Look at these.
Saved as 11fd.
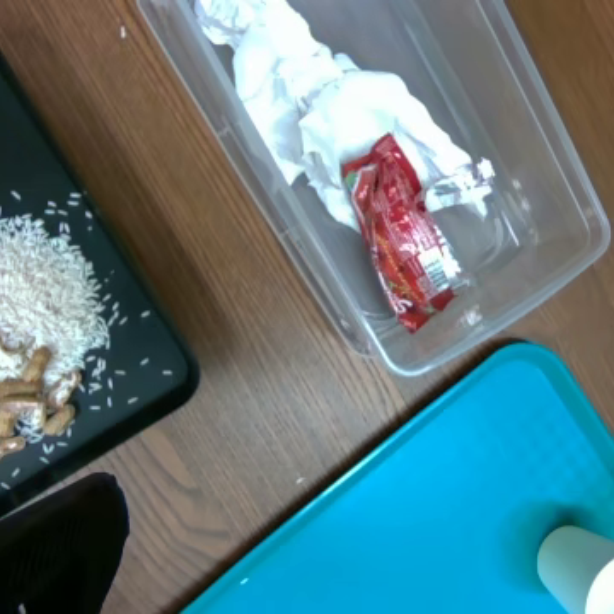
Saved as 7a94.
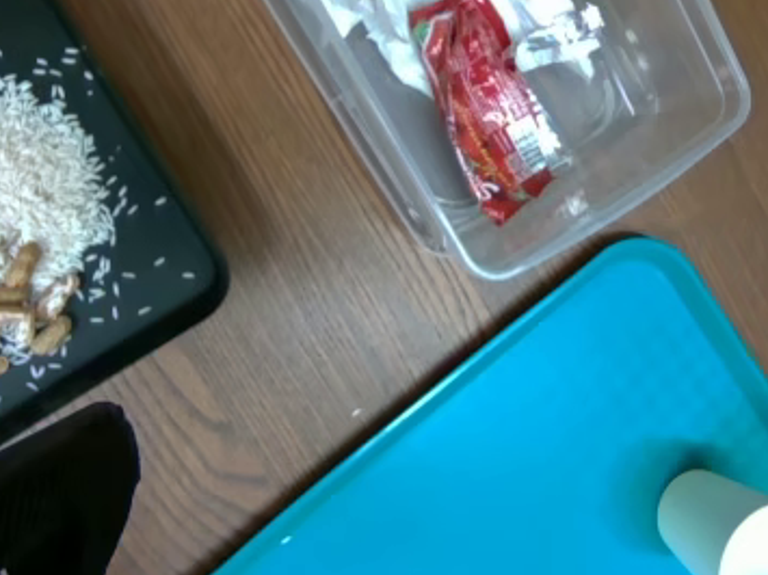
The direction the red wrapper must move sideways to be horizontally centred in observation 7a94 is left.
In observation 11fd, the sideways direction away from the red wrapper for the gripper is left.
